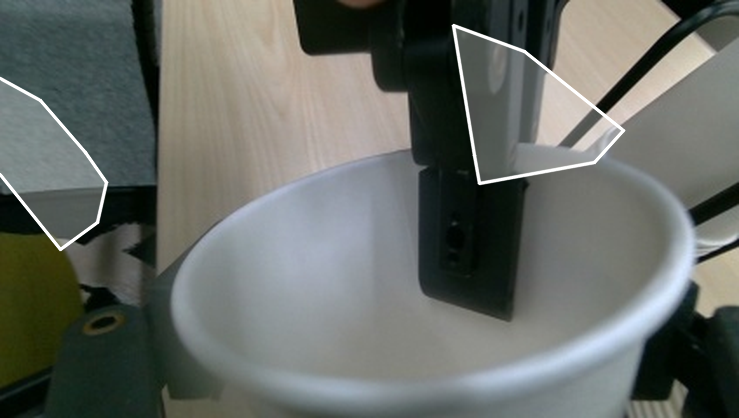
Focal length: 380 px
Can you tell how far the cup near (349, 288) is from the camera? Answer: About 3.8 inches.
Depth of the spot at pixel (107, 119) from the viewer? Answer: About 38.8 inches.
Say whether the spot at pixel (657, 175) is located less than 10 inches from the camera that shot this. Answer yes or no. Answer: Yes.
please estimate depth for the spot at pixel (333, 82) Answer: About 10.7 inches.
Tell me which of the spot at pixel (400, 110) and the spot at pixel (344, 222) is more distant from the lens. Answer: The spot at pixel (400, 110).
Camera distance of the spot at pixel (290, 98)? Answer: About 10.0 inches.
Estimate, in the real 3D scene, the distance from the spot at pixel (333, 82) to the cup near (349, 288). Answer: About 8.2 inches.
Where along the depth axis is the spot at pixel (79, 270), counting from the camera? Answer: About 8.9 inches.
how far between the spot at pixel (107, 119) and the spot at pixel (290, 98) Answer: About 38.6 inches.
